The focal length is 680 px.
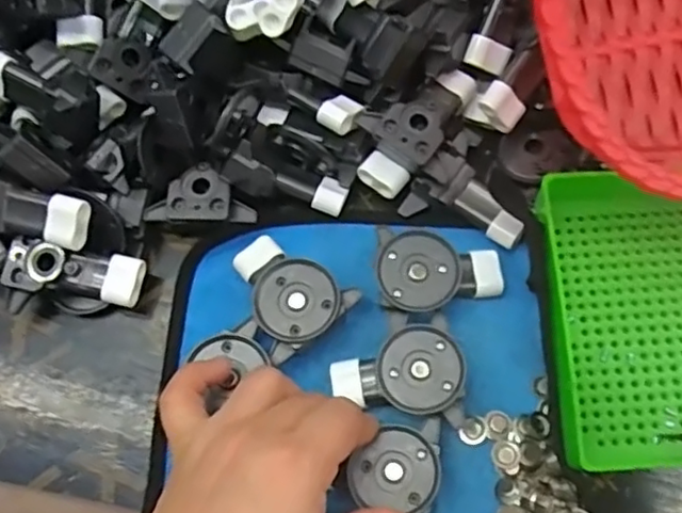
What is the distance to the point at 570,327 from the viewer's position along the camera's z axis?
13.47 inches

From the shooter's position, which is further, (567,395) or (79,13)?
(79,13)

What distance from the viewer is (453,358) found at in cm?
33.0

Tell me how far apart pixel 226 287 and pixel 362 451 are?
0.117 meters

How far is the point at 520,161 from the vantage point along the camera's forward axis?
383 mm

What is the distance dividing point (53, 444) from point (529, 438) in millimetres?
241

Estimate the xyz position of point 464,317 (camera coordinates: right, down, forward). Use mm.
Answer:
(65, 32, 356)

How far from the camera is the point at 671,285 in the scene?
1.140 ft

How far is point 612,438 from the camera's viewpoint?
325 mm

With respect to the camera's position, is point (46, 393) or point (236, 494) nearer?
point (236, 494)

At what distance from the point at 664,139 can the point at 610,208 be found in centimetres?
4.4

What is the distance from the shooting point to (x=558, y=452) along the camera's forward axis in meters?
0.325

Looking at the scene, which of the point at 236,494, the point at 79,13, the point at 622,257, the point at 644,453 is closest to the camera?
the point at 236,494

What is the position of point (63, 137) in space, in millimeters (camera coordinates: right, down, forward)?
(-149, -64, 380)

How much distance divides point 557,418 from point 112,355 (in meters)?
0.234

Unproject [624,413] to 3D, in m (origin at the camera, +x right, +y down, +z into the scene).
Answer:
(0.141, 0.078, 0.328)

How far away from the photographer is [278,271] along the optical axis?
348 mm

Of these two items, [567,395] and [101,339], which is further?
[101,339]

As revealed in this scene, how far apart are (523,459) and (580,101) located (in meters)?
0.172

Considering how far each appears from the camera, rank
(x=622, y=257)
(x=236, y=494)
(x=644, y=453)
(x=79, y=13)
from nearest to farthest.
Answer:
1. (x=236, y=494)
2. (x=644, y=453)
3. (x=622, y=257)
4. (x=79, y=13)

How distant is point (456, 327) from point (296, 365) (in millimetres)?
86

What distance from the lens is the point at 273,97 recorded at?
1.236ft

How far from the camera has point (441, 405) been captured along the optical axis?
1.053ft
